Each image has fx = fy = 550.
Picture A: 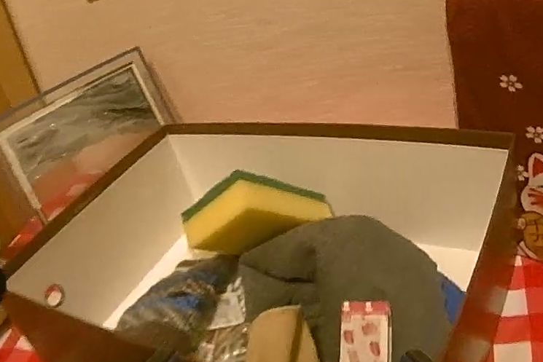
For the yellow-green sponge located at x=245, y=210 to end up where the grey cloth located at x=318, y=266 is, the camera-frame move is 52 mm to the right, 40 mm down and 13 mm back.
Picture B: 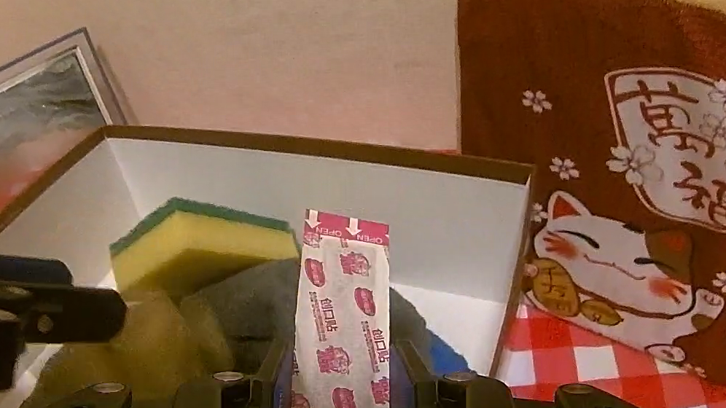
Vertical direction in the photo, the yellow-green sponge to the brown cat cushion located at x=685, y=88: up.
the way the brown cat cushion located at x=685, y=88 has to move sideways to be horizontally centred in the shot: left.
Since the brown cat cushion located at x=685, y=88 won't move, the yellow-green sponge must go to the right in the image to meet it.
